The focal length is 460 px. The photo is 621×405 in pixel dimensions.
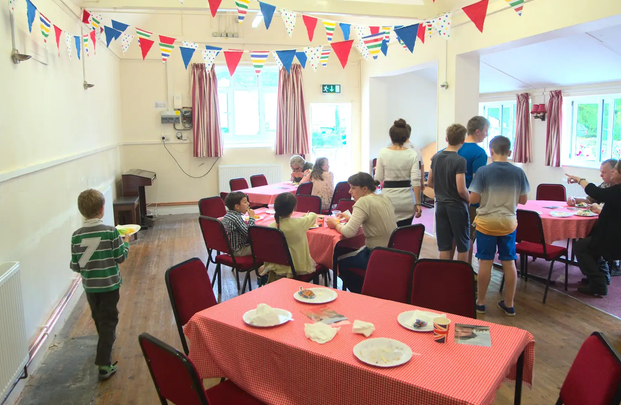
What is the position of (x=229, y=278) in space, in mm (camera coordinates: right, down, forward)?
(-904, 846, 5184)

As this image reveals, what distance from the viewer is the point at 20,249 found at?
3162mm

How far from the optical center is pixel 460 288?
2.63 metres

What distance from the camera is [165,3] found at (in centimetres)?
571

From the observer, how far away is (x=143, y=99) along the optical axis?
28.6 ft

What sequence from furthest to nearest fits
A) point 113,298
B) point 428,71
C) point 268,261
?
point 428,71, point 268,261, point 113,298

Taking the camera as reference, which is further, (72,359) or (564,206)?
(564,206)

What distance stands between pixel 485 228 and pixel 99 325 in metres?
3.05

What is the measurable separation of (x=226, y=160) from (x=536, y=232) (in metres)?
6.33

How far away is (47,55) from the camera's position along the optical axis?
4.07 metres

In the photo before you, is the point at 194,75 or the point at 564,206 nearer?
the point at 564,206

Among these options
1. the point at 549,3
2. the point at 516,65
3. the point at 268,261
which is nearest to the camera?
the point at 268,261

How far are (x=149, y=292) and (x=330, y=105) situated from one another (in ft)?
20.6

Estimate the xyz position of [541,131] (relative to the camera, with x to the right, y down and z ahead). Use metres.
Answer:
(4.19, -1.28, 8.46)

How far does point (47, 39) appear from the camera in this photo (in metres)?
4.08

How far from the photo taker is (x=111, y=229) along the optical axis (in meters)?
2.97

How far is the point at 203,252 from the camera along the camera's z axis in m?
6.28

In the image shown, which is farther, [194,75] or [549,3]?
[194,75]

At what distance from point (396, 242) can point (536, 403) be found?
4.38 ft

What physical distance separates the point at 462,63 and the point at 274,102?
4.37 metres

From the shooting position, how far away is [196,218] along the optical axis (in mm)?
8600

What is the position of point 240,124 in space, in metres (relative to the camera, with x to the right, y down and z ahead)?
(-1.45, -1.60, 9.51)

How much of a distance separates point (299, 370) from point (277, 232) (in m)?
1.68
